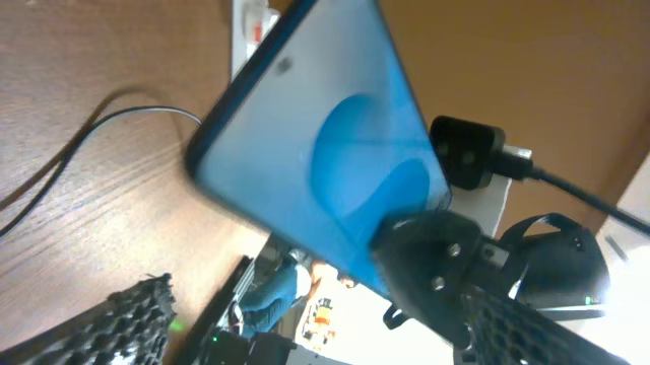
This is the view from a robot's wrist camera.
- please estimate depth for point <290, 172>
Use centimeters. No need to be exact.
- 10 centimeters
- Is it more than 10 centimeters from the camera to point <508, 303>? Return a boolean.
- False
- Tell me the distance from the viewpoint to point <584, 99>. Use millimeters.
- 692 millimeters
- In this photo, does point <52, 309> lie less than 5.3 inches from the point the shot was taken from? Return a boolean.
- False
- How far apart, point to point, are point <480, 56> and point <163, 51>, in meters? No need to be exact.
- 0.65 meters
